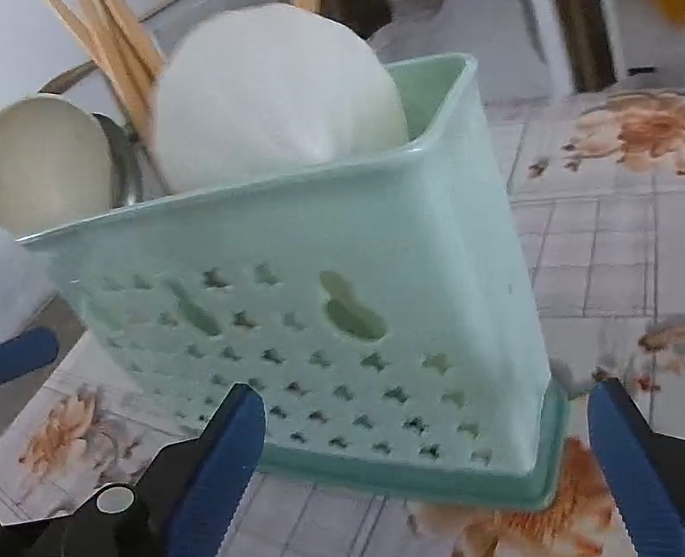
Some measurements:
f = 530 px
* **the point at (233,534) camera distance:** 20.2 centimetres.
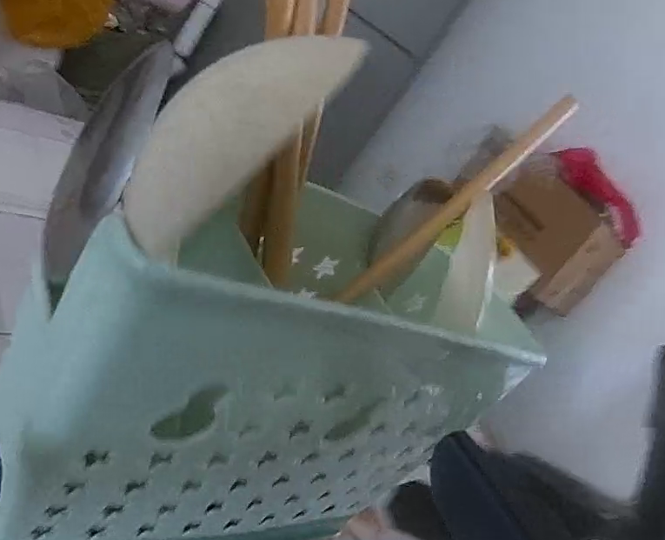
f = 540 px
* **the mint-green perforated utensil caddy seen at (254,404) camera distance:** 12.4 centimetres.
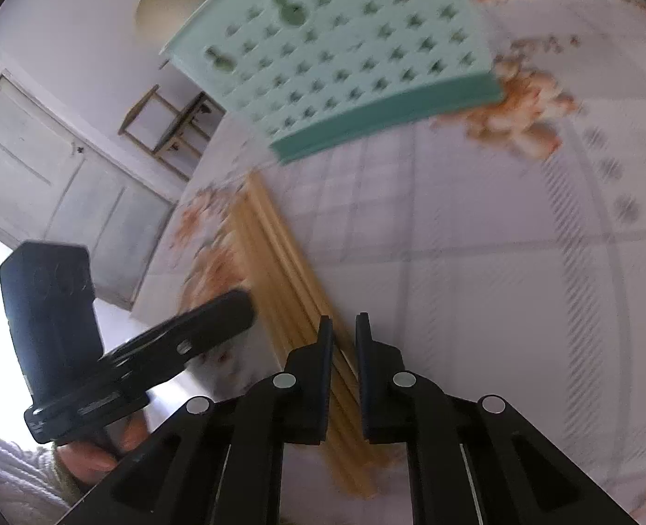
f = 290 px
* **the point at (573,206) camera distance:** 10.3 centimetres.
